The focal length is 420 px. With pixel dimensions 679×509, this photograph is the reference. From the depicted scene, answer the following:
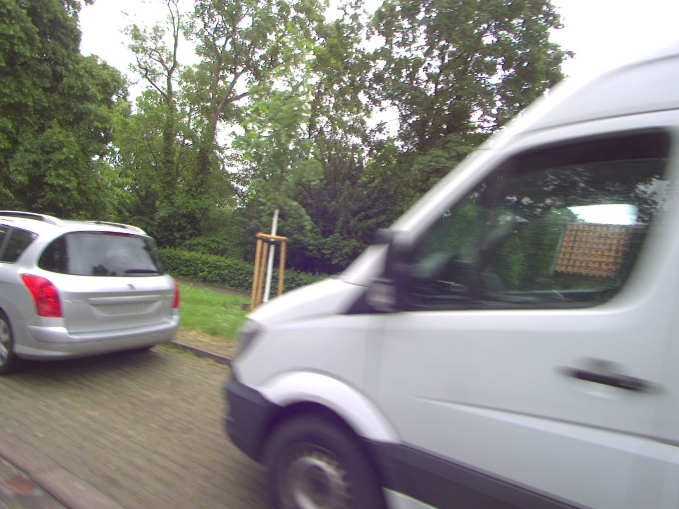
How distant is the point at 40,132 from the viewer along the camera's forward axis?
17.8 m

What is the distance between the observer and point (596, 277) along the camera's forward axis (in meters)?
1.56

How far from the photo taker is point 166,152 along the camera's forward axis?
78.3ft

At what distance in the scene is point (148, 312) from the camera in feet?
14.5

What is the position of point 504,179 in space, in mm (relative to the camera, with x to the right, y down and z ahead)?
(682, -299, 1787)

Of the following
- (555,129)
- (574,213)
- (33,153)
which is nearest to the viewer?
(574,213)

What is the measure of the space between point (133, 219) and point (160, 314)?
21.3m

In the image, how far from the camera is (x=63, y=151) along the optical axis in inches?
592

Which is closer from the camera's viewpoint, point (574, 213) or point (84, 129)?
point (574, 213)

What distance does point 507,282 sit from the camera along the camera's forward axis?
177 centimetres

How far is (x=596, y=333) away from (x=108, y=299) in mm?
4065

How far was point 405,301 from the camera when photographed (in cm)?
193

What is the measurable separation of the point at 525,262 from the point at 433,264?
366 millimetres

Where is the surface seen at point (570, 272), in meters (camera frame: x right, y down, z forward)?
(0.88, 0.07, 1.64)

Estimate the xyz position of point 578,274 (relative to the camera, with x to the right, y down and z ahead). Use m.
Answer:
(0.91, 0.08, 1.66)

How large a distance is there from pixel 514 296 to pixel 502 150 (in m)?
0.60

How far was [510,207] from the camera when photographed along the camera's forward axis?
1.73 metres

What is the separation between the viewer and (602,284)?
5.31ft

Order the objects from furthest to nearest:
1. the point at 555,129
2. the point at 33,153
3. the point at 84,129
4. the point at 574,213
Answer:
the point at 84,129 → the point at 33,153 → the point at 555,129 → the point at 574,213

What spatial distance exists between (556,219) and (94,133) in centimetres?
1871

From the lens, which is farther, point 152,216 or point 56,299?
point 152,216

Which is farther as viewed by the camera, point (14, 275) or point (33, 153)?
point (33, 153)

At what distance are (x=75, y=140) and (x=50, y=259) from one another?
49.2 feet
